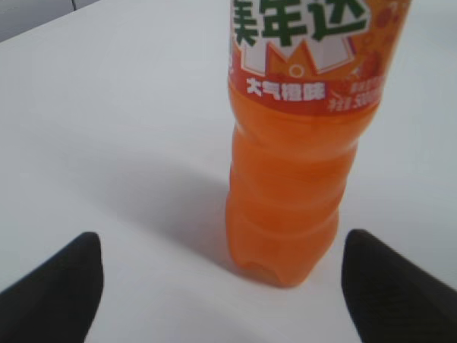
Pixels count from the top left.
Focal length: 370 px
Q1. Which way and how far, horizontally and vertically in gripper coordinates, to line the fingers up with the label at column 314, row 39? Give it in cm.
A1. right: 2.6 cm, up: 6.6 cm

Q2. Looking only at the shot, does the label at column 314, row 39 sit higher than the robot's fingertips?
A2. yes

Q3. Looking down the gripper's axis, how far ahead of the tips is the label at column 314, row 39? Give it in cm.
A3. around 1.3 cm

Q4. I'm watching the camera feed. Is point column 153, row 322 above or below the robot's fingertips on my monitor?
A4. below

